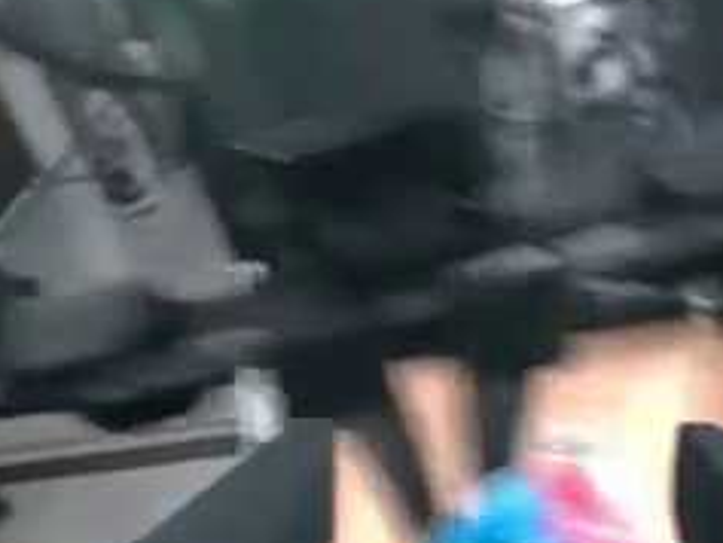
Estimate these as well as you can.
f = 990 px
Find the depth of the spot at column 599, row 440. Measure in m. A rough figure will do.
~0.64 meters

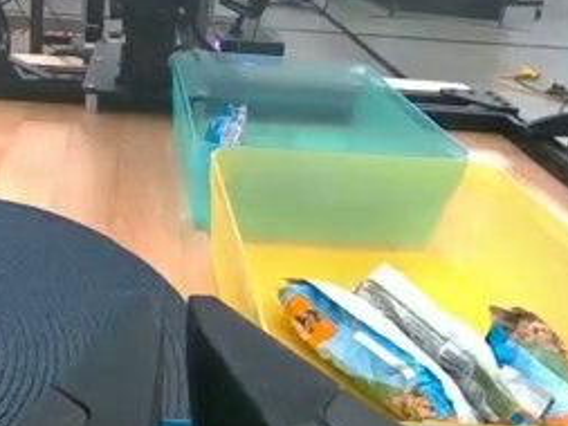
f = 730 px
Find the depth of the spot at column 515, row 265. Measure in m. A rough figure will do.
~0.48 meters

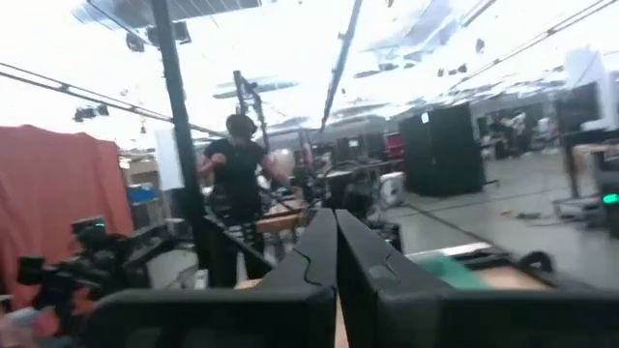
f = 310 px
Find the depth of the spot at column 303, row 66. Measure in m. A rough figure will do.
~5.27 meters

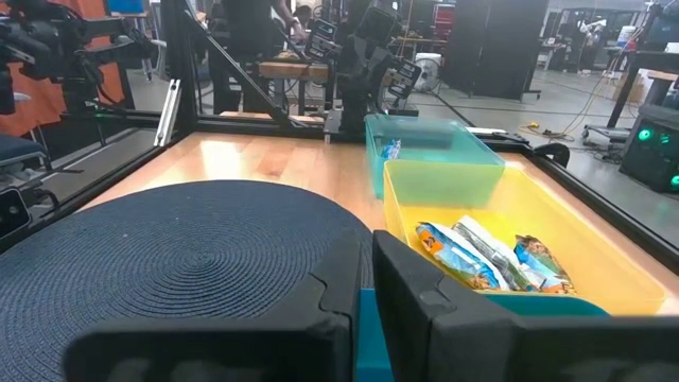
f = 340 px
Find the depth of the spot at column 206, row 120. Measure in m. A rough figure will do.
~0.79 meters

